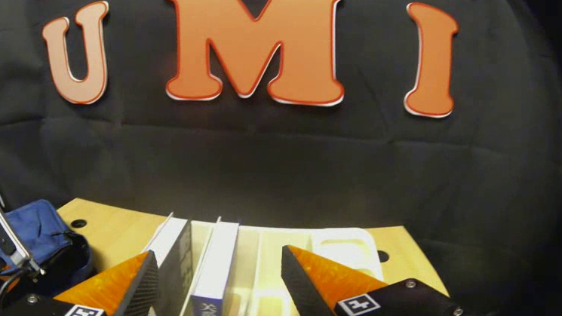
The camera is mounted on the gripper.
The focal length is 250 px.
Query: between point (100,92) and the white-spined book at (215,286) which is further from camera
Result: Point (100,92)
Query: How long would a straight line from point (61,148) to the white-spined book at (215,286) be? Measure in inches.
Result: 28.1 inches
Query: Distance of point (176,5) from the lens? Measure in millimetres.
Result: 353 millimetres
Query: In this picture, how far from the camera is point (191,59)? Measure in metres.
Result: 0.414 metres
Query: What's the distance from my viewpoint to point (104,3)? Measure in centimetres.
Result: 33.0 centimetres
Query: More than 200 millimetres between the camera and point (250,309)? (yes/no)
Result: Yes
